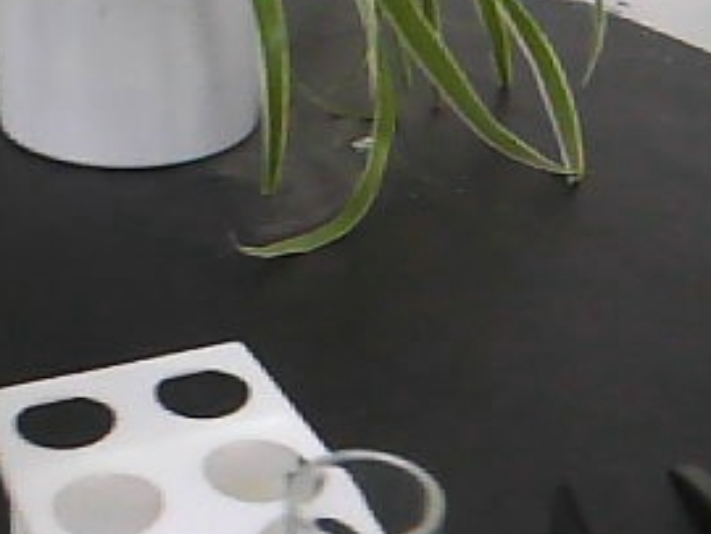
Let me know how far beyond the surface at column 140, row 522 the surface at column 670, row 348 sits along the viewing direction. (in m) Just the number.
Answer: 0.259
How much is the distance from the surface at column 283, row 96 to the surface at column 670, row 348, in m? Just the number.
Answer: 0.190
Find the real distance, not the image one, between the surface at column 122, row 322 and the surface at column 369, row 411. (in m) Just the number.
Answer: 0.109
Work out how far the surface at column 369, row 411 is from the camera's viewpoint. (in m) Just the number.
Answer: 0.476
